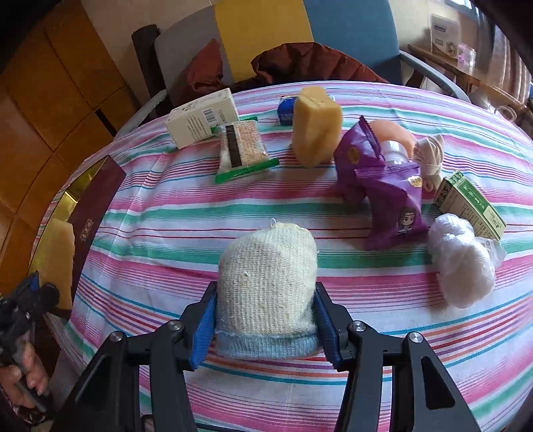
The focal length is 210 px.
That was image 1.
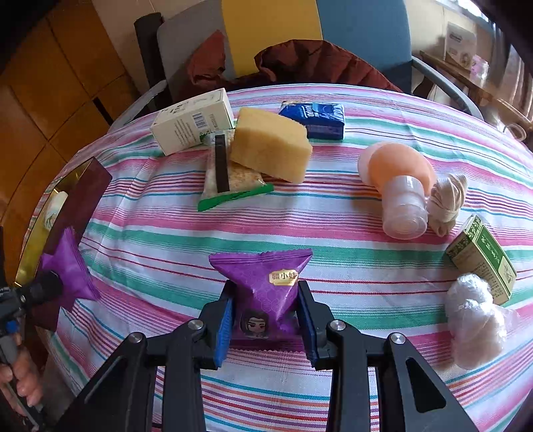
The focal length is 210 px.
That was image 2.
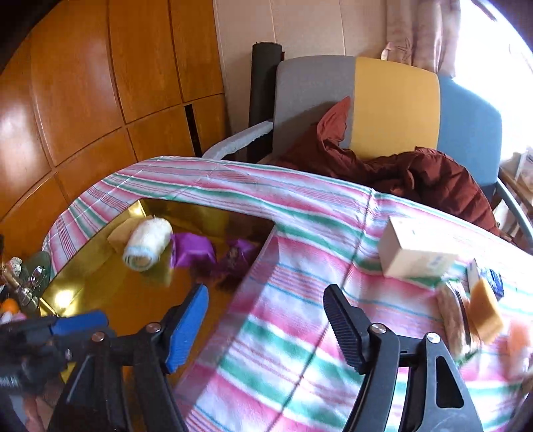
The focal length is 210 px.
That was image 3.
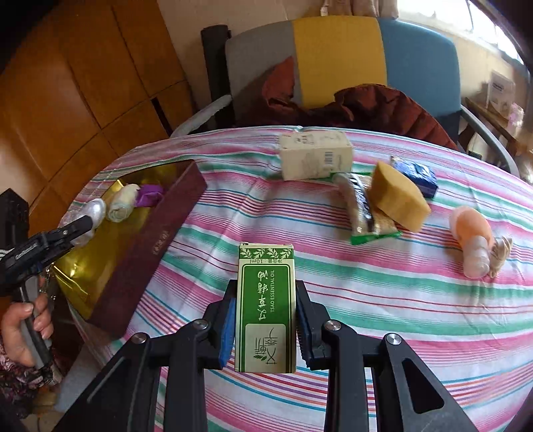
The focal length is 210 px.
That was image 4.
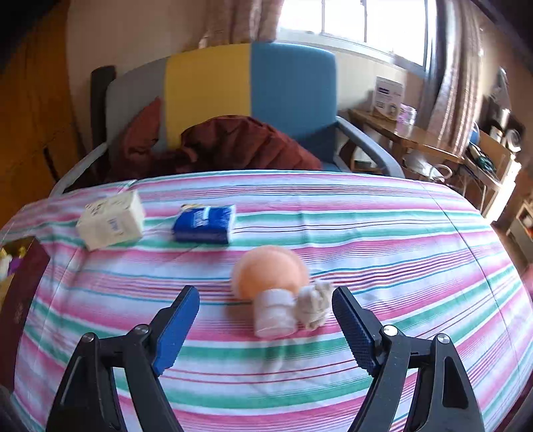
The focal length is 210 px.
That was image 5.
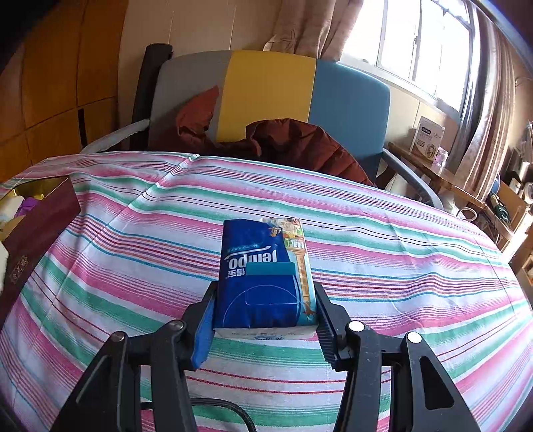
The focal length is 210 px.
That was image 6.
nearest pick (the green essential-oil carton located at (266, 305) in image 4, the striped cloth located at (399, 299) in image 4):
the green essential-oil carton
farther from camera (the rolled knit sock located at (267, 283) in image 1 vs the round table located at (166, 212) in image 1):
the round table
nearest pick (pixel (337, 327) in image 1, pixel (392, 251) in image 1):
pixel (337, 327) in image 1
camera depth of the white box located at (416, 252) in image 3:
17.0 centimetres
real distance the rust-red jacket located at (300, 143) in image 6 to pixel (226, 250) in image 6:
44.6 centimetres
